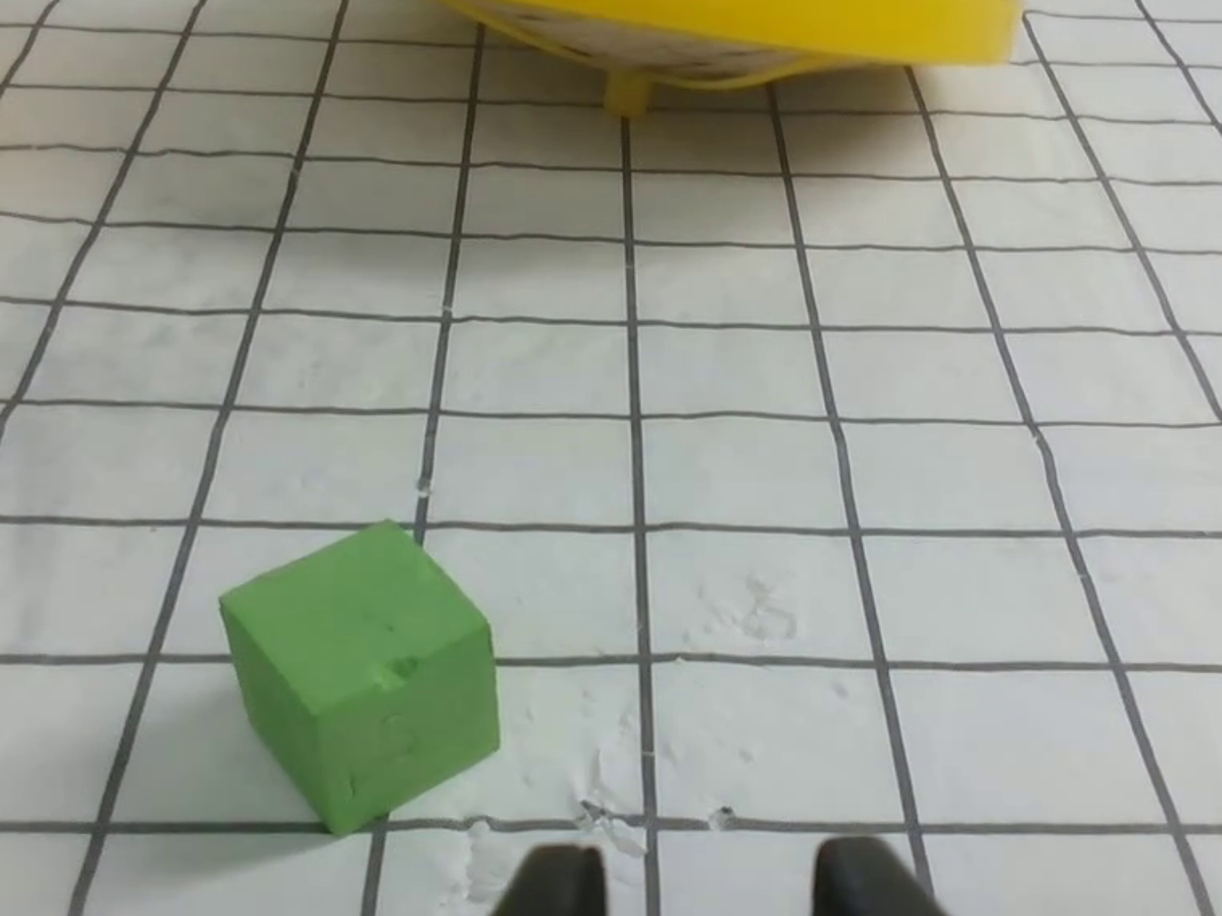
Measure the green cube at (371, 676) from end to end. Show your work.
Physical size: about 4.7 cm
Opposite edges: (302, 557), (434, 785)
Apparent size = sqrt((434 - 302)^2 + (785 - 557)^2) = 263 px
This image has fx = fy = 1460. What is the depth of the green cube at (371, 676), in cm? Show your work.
Distance from the camera = focal length * physical size / apparent size = 1460 * 4.7 / 263 = 26.1 cm
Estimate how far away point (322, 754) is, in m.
0.239
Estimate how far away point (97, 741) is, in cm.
27.0
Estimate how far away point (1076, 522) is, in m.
0.322
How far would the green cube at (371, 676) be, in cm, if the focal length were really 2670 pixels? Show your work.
Distance from the camera = focal length * physical size / apparent size = 2670 * 4.7 / 263 = 47.7 cm
